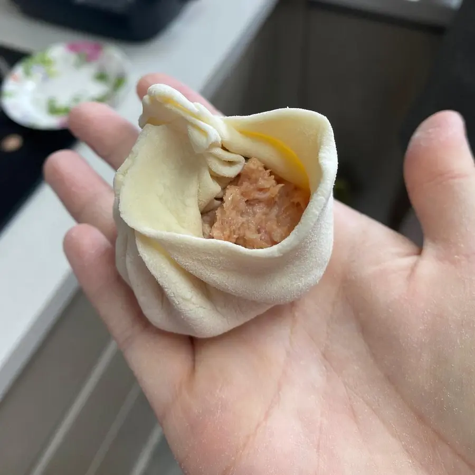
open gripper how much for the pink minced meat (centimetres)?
2.5 cm wide.
